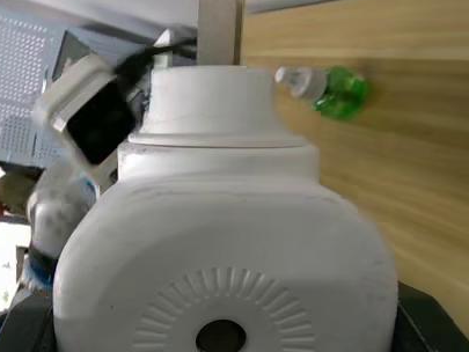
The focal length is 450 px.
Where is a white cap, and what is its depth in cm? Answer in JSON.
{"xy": [307, 81], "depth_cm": 37.1}
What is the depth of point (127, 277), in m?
0.069
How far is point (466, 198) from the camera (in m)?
0.308
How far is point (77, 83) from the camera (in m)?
0.246
